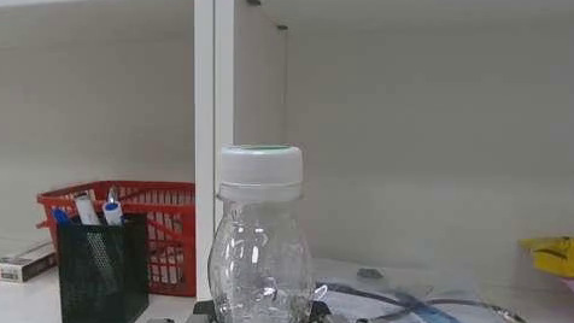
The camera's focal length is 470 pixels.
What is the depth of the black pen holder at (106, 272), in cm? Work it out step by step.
Actual size ≈ 9.1 cm
Edge pixels: (59, 274), (146, 271)
Apparent size = √((146 - 59)² + (274 - 271)²) = 87 px
Distance from the camera = focal length × actual size / apparent size = 470 × 9.1 / 87 = 49.2 cm
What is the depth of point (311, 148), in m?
0.66
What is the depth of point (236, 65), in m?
0.44
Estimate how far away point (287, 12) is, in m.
0.51
